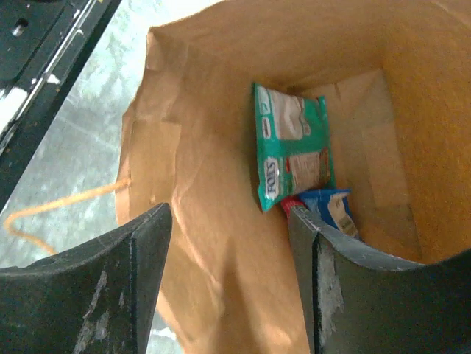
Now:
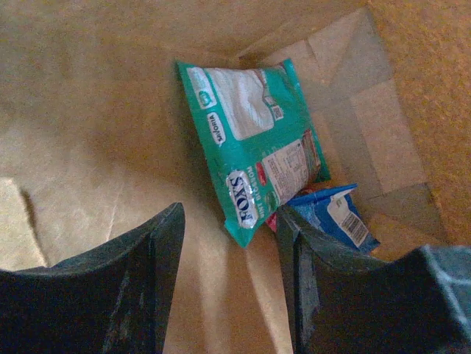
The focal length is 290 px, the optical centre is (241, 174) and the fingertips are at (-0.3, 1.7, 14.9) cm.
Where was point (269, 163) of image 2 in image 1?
[293, 160]
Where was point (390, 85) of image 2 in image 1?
[391, 126]
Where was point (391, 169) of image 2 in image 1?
[383, 189]
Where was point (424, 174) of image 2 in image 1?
[408, 197]
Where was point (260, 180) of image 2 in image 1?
[285, 169]
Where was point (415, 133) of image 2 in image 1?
[405, 165]
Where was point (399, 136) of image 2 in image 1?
[392, 165]
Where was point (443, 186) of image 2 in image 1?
[421, 208]
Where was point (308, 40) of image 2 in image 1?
[337, 85]
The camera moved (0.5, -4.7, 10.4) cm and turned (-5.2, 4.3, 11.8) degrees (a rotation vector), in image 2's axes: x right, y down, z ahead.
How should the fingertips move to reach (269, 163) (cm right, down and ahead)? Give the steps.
Same point in image 1: (293, 160)
Lens distortion: small
With the camera's turn undone = (293, 160) rotated by (5.2, -4.3, -11.8) degrees = (265, 126)
Disparity in y = 126 − 163 = -37 px
Pixels from centre = 126 − 174 = -48 px
Depth = (focal length × move down − pixels from centre × move ahead) / disparity = (290 × (-4.7) − (-48) × 10.4) / (-37) = (-1363 − (-499.2)) / (-37) = -863.8 / (-37) = 23.3 cm
Right of the camera = (x − centre x) × depth / focal length = (269 − 241) × 23.3 / 290 = 2.2 cm
Down from the camera = (y − centre y) × depth / focal length = (163 − 174) × 23.3 / 290 = -0.9 cm
Offset = (right, down, depth) − fingertips = (2.2, -0.9, 23.3) − (-0.3, 1.7, 14.9) = (2.5, -2.6, 8.4) cm
Between the fingers? no
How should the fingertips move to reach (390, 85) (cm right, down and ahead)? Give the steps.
Same point in image 1: (391, 126)
Lens distortion: small
With the camera's turn undone = (391, 126) rotated by (5.2, -4.3, -11.8) degrees = (352, 73)
Disparity in x = 352 − 390 = -38 px
Pixels from centre = 352 − 241 = 111 px
Depth = (focal length × move right − pixels from centre × move ahead) / disparity = (290 × 0.5 − 111 × 10.4) / (-38) = (145 − 1154.4) / (-38) = -1009.4 / (-38) = 26.6 cm
Right of the camera ≈ 13.9 cm
Down from the camera ≈ -8.3 cm
Offset = (right, down, depth) − fingertips = (13.9, -8.3, 26.6) − (-0.3, 1.7, 14.9) = (14.2, -10.0, 11.7) cm
Between the fingers? no
